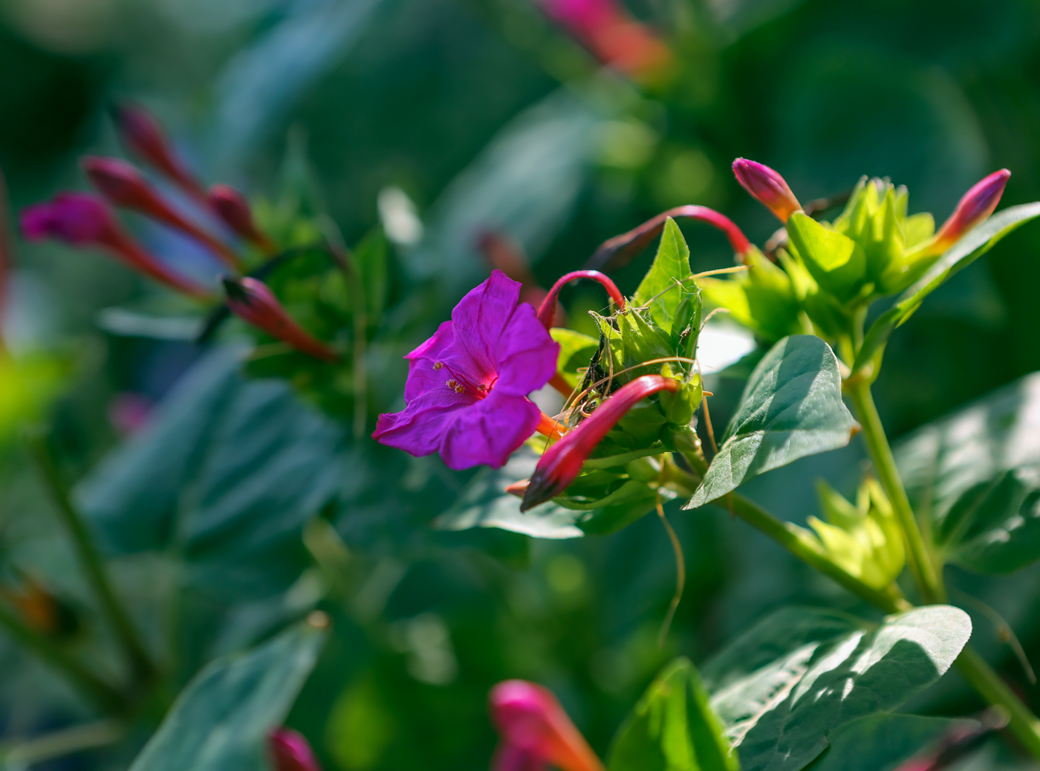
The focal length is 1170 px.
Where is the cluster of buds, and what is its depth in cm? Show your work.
Location: (153, 205)
Endpoints: (81, 164), (334, 352)
Size in pixels = √((334 - 81)² + (352 - 164)²) = 315 px
True size ≈ 6.5 cm
Depth = focal length × true size / size in pixels = 1170 × 6.5 / 315 = 24.1 cm
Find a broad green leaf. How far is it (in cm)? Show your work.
Location: (221, 479)
Endpoints: (93, 523), (343, 436)
Size in pixels = √((343 - 93)² + (523 - 436)²) = 265 px
True size ≈ 5.6 cm
Depth = focal length × true size / size in pixels = 1170 × 5.6 / 265 = 24.7 cm
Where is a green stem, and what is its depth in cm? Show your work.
Location: (91, 564)
Endpoints: (33, 437), (148, 680)
Size in pixels = √((148 - 33)² + (680 - 437)²) = 269 px
True size ≈ 5.9 cm
Depth = focal length × true size / size in pixels = 1170 × 5.9 / 269 = 25.7 cm
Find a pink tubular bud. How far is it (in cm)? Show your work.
Location: (96, 232)
Endpoints: (28, 207), (207, 292)
Size in pixels = √((207 - 28)² + (292 - 207)²) = 198 px
True size ≈ 4.1 cm
Depth = focal length × true size / size in pixels = 1170 × 4.1 / 198 = 24.2 cm
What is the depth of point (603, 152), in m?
0.31
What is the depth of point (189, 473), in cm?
25.2
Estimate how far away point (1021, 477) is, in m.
0.19
